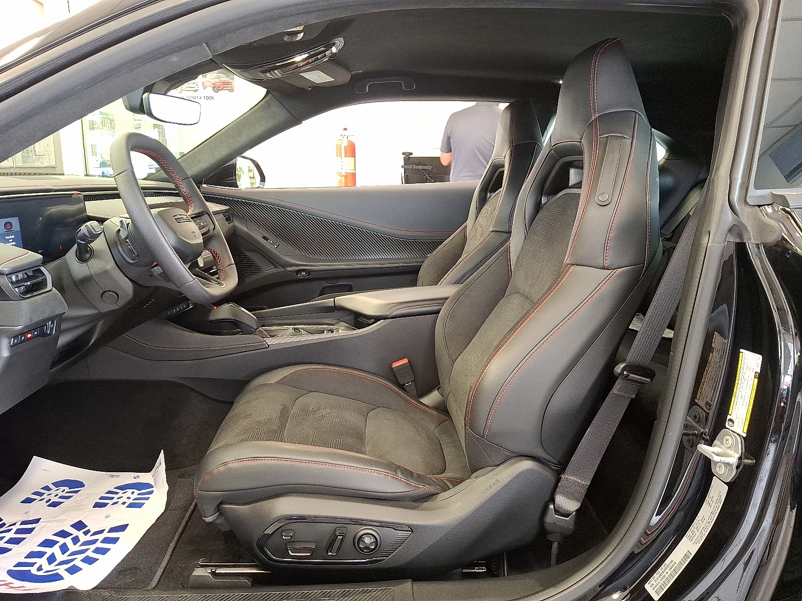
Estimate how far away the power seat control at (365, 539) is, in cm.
96.7
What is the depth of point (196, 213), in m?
1.077
